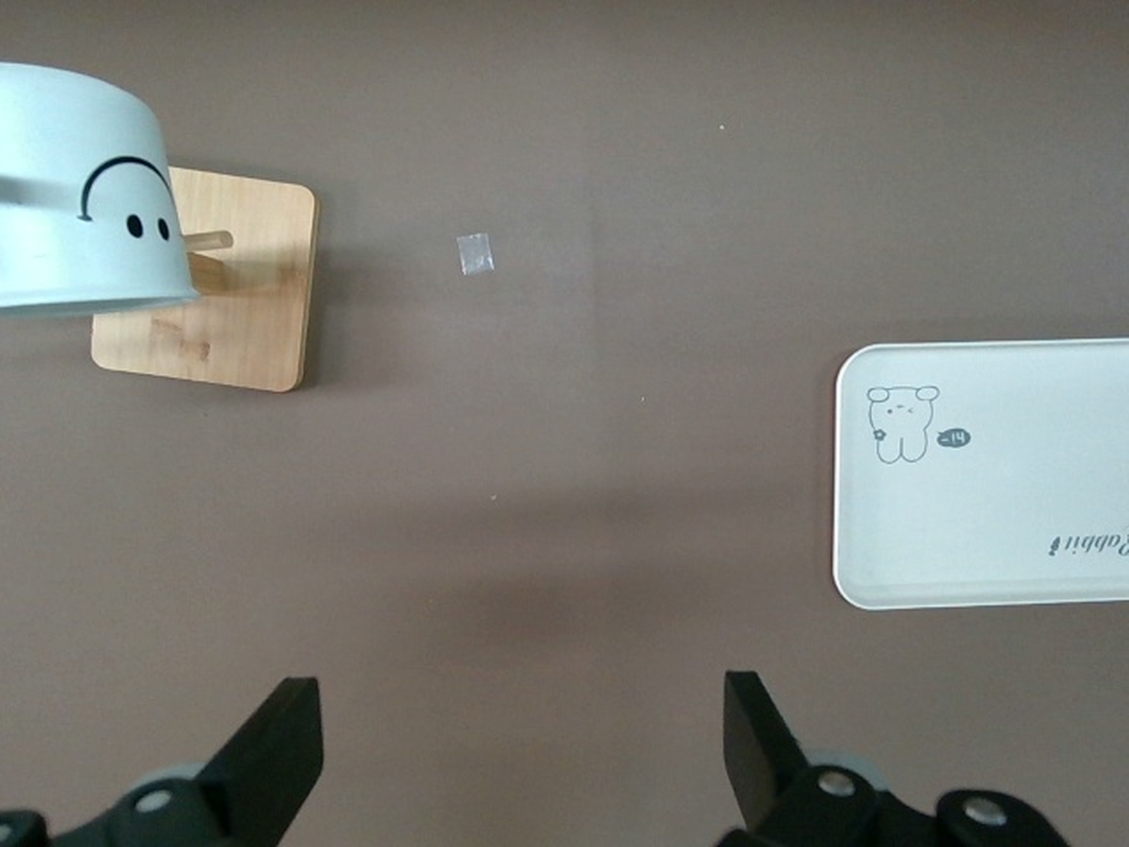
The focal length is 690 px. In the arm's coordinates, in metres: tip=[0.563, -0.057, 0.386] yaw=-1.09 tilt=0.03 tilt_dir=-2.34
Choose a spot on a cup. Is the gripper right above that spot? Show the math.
Cup: at (82, 194)
Going straight down, the gripper lands at: (553, 450)
Error right in the image: about -0.174 m
Error up in the image: about 0.145 m
Image right, in the arm's axes = (cos(yaw), sin(yaw)) = (cos(-1.09), sin(-1.09)) = (0.462, -0.887)
Image up, in the arm's axes = (-sin(yaw), cos(yaw)) = (0.887, 0.462)
Move = error right * image right + error up * image up = -0.174 * (0.462, -0.887) + 0.145 * (0.887, 0.462) = (0.048, 0.221) m
New position = tip + move = (0.563, -0.057) + (0.048, 0.221) = (0.611, 0.164) m
Length of the move = sqrt(0.048^2 + 0.221^2) = 0.226 m
Lined up (within 0.02 m)? 0.226 >= 0.02, so no
